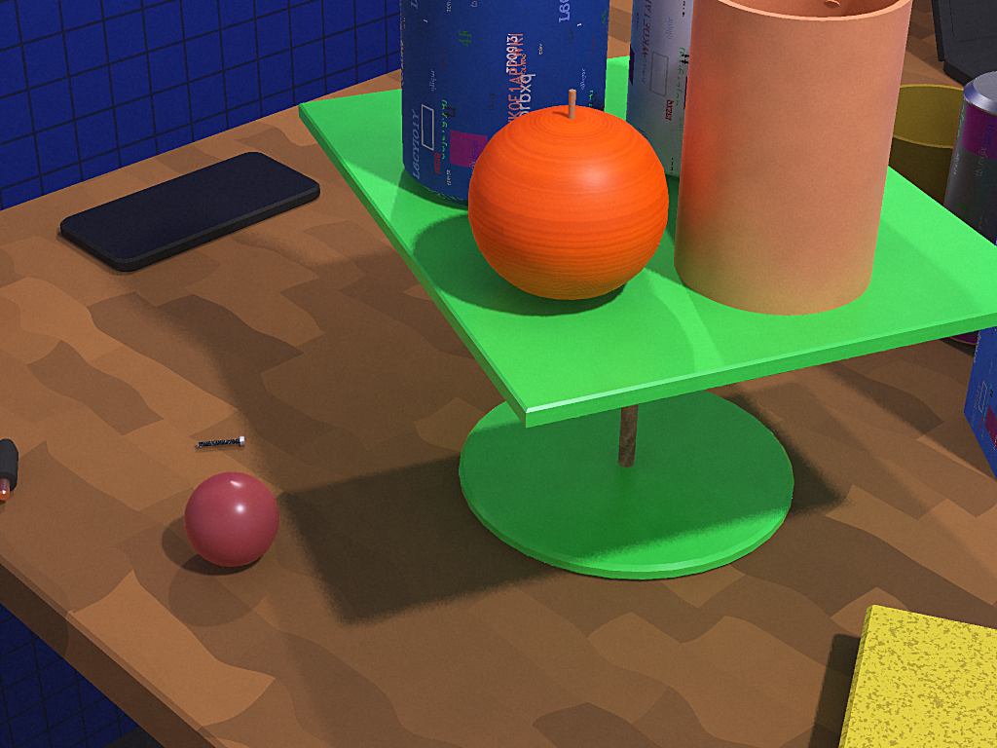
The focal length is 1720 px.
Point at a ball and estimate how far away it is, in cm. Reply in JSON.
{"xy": [231, 519], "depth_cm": 70.4}
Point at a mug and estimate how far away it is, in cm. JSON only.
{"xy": [787, 149], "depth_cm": 58.9}
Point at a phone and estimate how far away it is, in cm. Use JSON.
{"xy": [188, 210], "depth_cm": 98.6}
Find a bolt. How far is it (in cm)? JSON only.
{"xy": [222, 442], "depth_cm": 80.1}
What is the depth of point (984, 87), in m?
0.834
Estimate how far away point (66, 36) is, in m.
1.227
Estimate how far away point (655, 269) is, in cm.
65.2
